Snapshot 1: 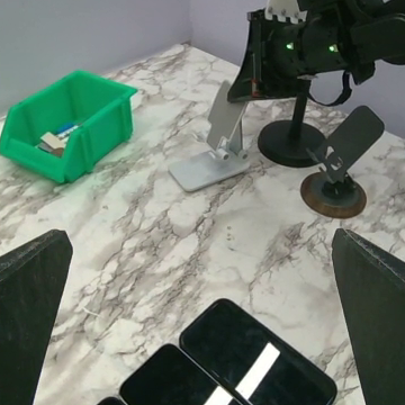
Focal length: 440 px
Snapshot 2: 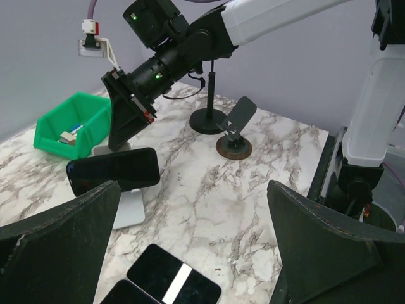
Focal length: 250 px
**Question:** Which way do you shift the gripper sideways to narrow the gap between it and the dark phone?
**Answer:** left

